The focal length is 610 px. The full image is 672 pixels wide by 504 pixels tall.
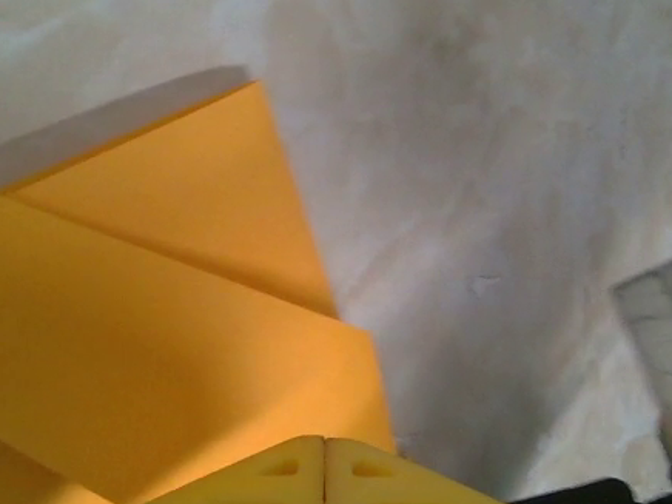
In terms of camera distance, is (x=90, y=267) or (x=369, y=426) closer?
(x=90, y=267)

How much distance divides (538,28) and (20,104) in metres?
0.161

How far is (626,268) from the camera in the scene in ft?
0.851

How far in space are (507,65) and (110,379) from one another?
146 mm

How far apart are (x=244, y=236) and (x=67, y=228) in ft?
0.120

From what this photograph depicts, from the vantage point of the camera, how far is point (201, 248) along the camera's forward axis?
0.354 ft

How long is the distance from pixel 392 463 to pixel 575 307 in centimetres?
16.5

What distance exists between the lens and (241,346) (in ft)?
0.353

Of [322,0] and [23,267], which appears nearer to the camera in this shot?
[23,267]

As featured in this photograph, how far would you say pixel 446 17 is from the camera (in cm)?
15.8

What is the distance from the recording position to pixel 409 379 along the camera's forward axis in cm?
15.7

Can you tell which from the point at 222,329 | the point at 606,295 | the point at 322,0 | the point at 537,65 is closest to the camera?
the point at 222,329

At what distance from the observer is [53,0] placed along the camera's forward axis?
0.089 m

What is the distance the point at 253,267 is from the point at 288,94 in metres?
0.036

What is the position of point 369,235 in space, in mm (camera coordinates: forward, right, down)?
(143, 8, -4)

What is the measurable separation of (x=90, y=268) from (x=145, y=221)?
0.016 meters

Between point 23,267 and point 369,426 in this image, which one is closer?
point 23,267

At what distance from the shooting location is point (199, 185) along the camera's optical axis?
10.7 cm

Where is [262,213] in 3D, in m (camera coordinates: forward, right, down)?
(0.118, -0.014, -0.008)

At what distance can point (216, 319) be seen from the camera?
10.4cm

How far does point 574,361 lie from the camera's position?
0.228 meters

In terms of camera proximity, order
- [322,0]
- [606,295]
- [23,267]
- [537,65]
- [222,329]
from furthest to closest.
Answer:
1. [606,295]
2. [537,65]
3. [322,0]
4. [222,329]
5. [23,267]

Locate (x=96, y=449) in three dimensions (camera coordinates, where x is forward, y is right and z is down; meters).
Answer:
(0.089, -0.036, 0.029)
